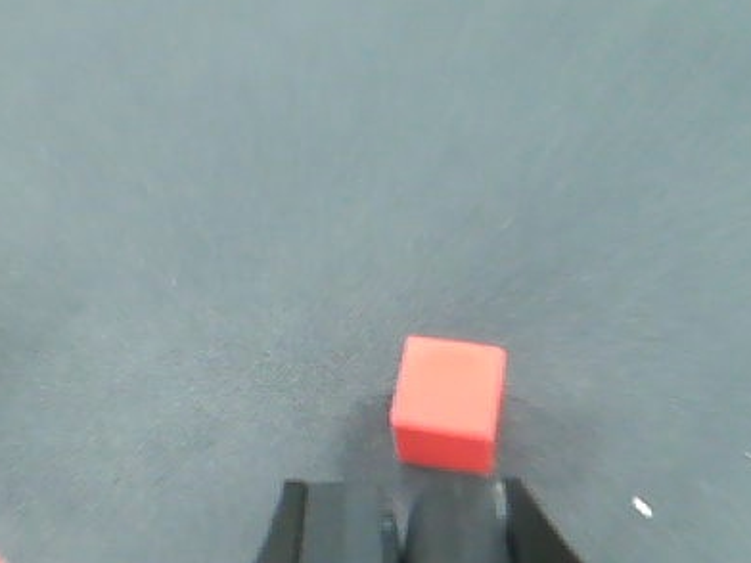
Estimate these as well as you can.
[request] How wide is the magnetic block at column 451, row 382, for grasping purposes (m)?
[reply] 0.036 metres
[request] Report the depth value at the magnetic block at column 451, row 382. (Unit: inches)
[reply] 12.8 inches
